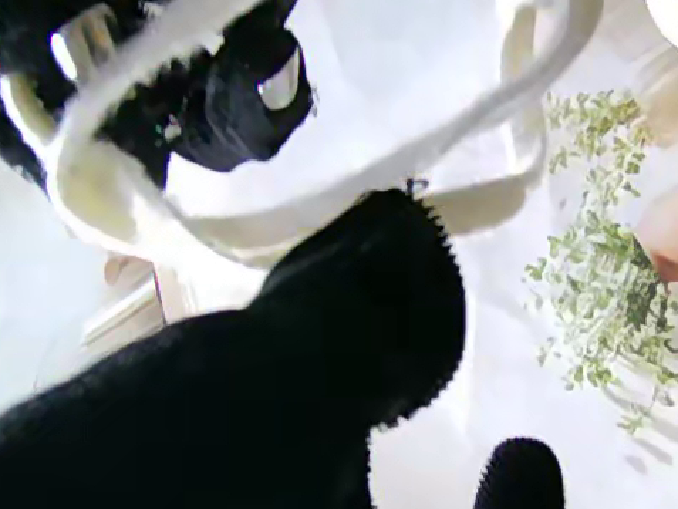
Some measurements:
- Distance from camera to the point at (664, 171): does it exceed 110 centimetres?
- no
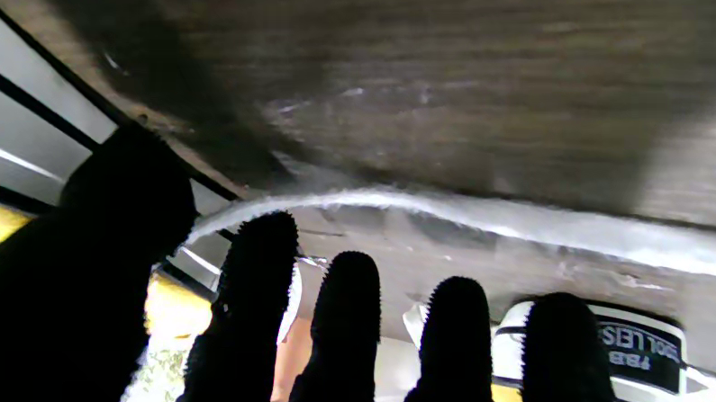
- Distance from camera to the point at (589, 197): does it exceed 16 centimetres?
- no
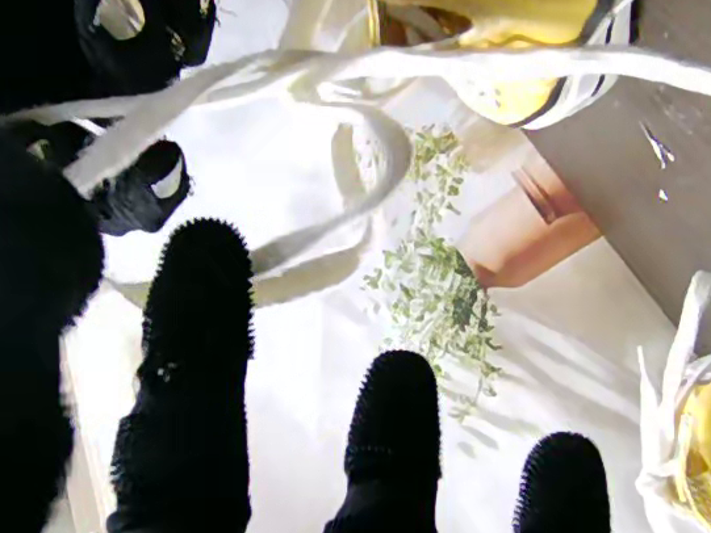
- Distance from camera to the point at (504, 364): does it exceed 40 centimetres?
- yes
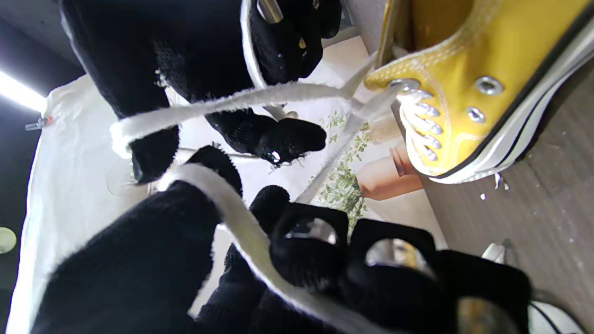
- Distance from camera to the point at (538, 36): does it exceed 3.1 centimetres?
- yes
